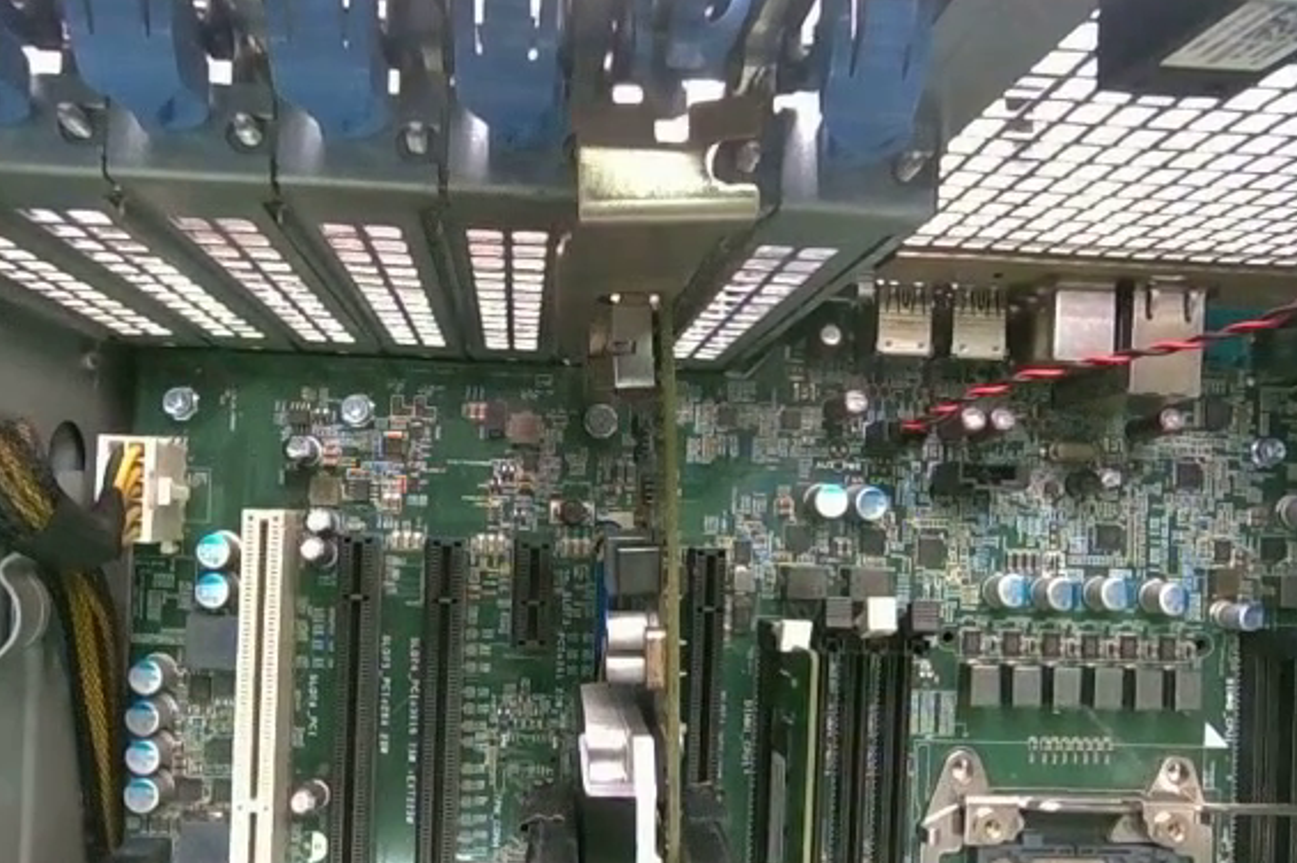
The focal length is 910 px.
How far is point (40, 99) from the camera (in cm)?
10.6
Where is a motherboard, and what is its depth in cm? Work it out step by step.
Pixel: (967, 636)
Edges: (133, 611), (1249, 671)
Size in the image = sqrt((1249 - 133)^2 + (671 - 611)^2) = 1118 px
Real size: about 27.7 cm
Depth = focal length * real size / size in the image = 910 * 27.7 / 1118 = 22.5 cm
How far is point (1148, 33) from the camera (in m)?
0.089
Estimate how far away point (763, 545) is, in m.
0.221
